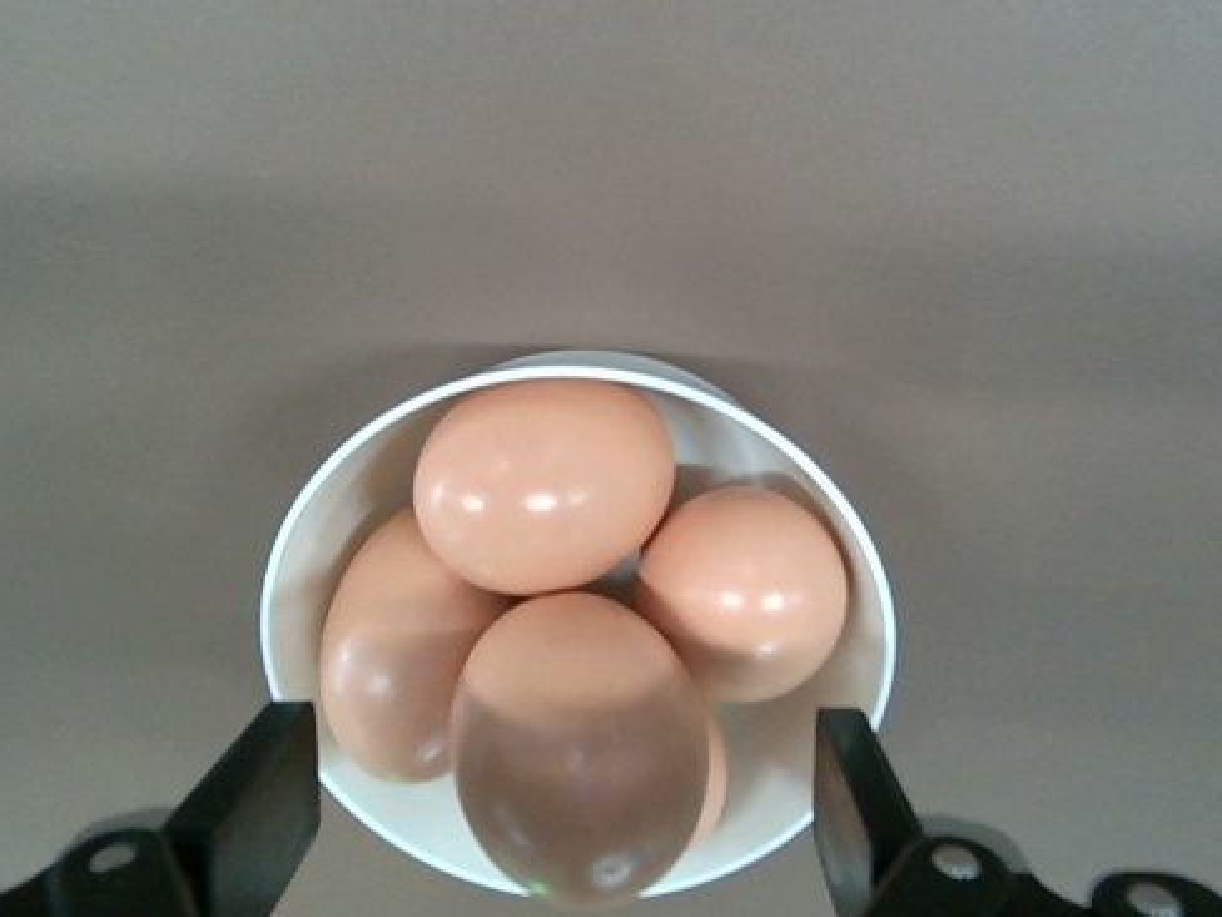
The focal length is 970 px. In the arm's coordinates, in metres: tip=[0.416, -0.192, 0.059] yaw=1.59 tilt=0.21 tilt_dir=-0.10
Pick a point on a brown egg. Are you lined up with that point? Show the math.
Brown egg: pixel (577, 712)
Where the gripper would land: (573, 737)
Gap right in the image ≈ 0.000 m
Gap up in the image ≈ 0.005 m
Image right, in the arm's axes = (cos(yaw), sin(yaw)) = (cos(1.59), sin(1.59)) = (-0.019, 1.000)
Image up, in the arm's axes = (-sin(yaw), cos(yaw)) = (-1.000, -0.019)
Move = gap right × image right + gap up × image up = 0.000 × (-0.019, 1.000) + 0.005 × (-1.000, -0.019) = (-0.005, 0.000) m
New position = tip + move = (0.416, -0.192) + (-0.005, 0.000) = (0.411, -0.192) m
Length of the move = √((-0.005)² + 0.000²) = 0.005 m
Lined up (within 0.02 m)? 0.005 < 0.02, so yes
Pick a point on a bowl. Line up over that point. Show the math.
Bowl: pixel (361, 487)
Where the gripper would land: (573, 737)
Gap right in the image ≈ -0.044 m
Gap up in the image ≈ 0.028 m
Image right, in the arm's axes = (cos(yaw), sin(yaw)) = (cos(1.59), sin(1.59)) = (-0.019, 1.000)
Image up, in the arm's axes = (-sin(yaw), cos(yaw)) = (-1.000, -0.019)
Move = gap right × image right + gap up × image up = -0.044 × (-0.019, 1.000) + 0.028 × (-1.000, -0.019) = (-0.027, -0.045) m
New position = tip + move = (0.416, -0.192) + (-0.027, -0.045) = (0.389, -0.237) m
Length of the move = √((-0.027)² + (-0.045)²) = 0.052 m
Lined up before the move (within 0.02 m)? 0.052 ≥ 0.02, so no
